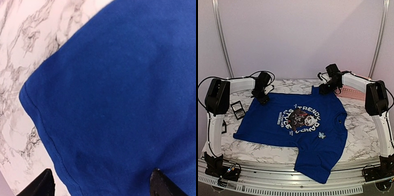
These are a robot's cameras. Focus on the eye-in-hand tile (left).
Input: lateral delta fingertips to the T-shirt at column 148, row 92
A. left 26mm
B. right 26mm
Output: B
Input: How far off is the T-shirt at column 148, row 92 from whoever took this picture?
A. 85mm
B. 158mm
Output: A
